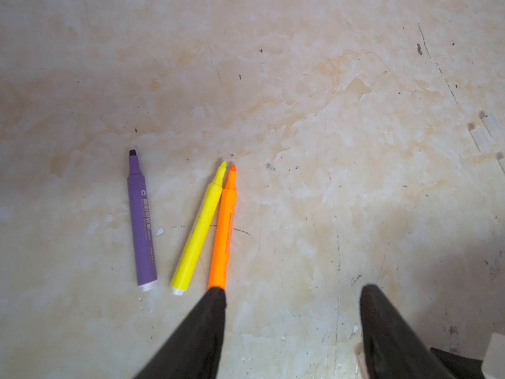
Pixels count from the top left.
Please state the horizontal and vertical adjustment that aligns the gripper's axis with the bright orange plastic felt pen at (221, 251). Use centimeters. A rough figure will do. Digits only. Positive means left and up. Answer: [7, -10]
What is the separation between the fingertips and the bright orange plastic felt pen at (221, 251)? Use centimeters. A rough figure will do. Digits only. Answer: 17
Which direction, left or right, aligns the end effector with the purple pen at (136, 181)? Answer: left
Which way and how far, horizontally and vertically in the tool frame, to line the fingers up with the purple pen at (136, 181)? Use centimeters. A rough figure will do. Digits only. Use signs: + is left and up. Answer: [15, -5]
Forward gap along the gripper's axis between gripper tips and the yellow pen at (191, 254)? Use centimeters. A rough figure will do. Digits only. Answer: 11
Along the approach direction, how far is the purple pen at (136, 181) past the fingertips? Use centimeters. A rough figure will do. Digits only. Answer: 15
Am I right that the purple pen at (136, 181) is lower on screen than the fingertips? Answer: no
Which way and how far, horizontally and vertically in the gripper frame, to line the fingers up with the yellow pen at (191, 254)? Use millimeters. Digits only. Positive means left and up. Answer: [93, -99]
